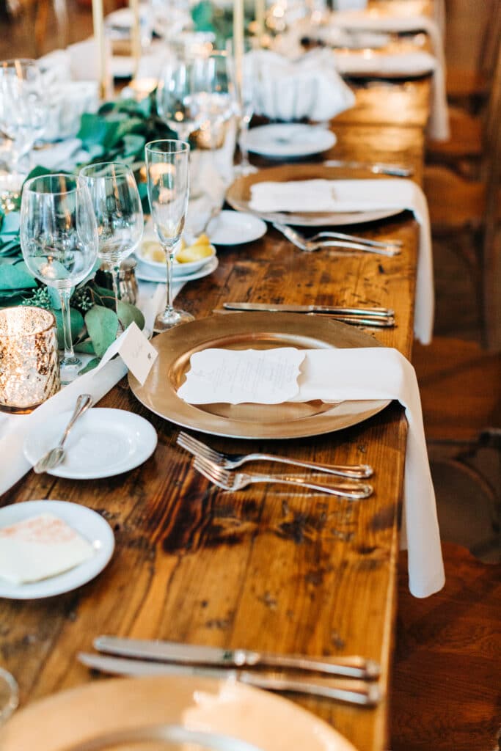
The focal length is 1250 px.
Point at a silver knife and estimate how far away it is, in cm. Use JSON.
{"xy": [244, 677], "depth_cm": 108.3}
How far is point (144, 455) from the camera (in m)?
1.322
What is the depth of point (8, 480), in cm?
131.2
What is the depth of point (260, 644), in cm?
111.7
